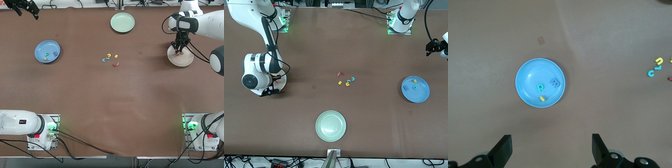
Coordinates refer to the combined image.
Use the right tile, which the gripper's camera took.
planar fingertip move to the blue plate at (526, 75): 13 centimetres left; 7 centimetres up.
gripper advance to level with the blue plate at (526, 75): 40 centimetres.
